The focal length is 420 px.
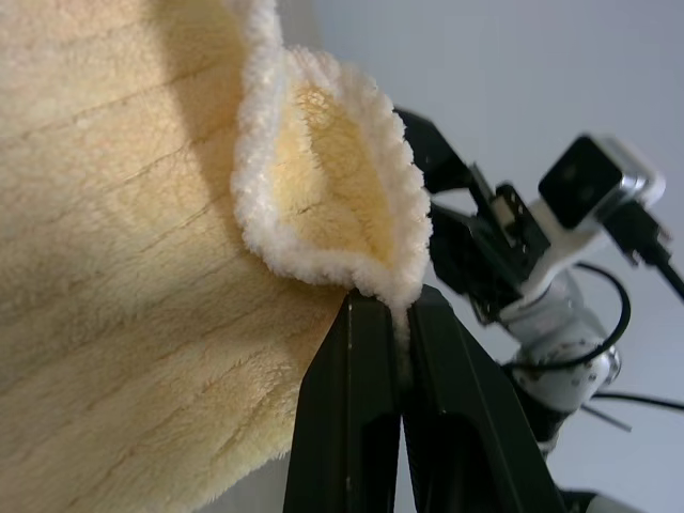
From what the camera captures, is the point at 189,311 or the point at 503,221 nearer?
the point at 189,311

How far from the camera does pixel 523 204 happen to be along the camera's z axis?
0.23m

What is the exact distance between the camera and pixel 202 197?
0.10 metres

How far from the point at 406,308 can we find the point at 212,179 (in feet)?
0.18

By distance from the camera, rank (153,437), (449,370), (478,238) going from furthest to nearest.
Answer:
(478,238) > (153,437) > (449,370)

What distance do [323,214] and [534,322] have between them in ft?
0.74

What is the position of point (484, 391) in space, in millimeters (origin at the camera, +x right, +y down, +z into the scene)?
(22, 21, 66)

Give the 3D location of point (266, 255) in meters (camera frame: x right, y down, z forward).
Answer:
(-0.017, -0.001, 0.094)

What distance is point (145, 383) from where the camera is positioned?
92 millimetres

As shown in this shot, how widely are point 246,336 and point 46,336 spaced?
0.134ft

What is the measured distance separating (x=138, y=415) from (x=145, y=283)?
2.9 cm

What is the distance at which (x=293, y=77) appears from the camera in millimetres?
102

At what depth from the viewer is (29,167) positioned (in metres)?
0.08

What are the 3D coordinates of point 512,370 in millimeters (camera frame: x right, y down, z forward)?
(126, 82, 310)

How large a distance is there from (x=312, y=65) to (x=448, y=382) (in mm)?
82

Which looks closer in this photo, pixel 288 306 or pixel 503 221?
pixel 288 306

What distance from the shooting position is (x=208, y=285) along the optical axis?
0.10 metres

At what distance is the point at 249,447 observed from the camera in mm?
98

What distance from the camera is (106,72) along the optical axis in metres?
0.09

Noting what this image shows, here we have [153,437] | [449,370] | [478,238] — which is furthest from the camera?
[478,238]

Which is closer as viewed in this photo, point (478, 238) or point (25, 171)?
point (25, 171)

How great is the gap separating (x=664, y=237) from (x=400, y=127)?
0.17 meters

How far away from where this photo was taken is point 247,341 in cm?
10.0
